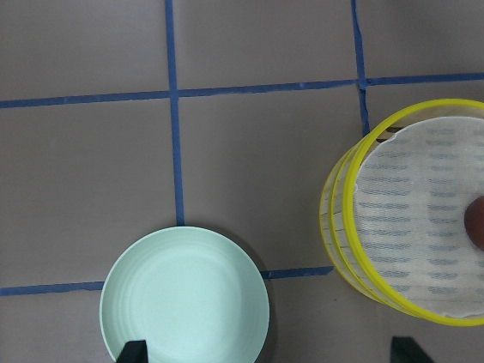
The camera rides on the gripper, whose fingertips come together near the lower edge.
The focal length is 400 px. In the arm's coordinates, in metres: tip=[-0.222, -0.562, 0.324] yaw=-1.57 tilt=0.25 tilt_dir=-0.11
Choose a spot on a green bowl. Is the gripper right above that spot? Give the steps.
Green bowl: pixel (184, 291)
Spot straight below the gripper: (241, 289)
Gap right in the image ≈ -0.069 m
Gap up in the image ≈ -0.001 m
Image right, in the arm's axes = (cos(yaw), sin(yaw)) = (cos(-1.57), sin(-1.57)) = (0.001, -1.000)
Image up, in the arm's axes = (-sin(yaw), cos(yaw)) = (1.000, 0.001)
Move = gap right × image right + gap up × image up = -0.069 × (0.001, -1.000) + (-0.001) × (1.000, 0.001) = (-0.001, 0.069) m
Target = tip + move = (-0.222, -0.562) + (-0.001, 0.069) = (-0.223, -0.493) m
Length of the move = √((-0.001)² + 0.069²) = 0.069 m
Lined up (within 0.02 m)? 0.069 ≥ 0.02, so no
